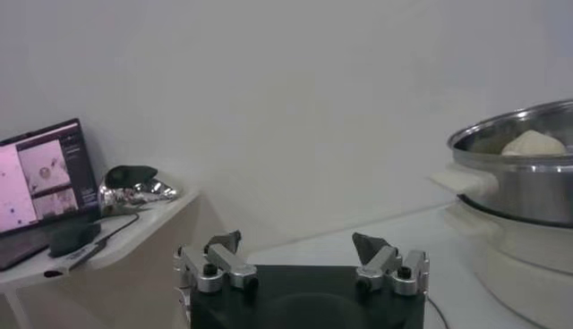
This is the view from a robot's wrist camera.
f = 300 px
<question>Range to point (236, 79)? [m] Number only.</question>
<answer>0.699</answer>
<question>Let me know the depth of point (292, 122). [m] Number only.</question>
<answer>0.704</answer>
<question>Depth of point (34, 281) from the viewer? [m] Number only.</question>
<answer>0.434</answer>
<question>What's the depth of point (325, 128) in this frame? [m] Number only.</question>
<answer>0.699</answer>
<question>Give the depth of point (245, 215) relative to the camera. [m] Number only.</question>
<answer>0.769</answer>
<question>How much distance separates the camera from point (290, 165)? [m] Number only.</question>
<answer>0.727</answer>
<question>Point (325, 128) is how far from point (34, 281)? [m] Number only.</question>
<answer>0.596</answer>
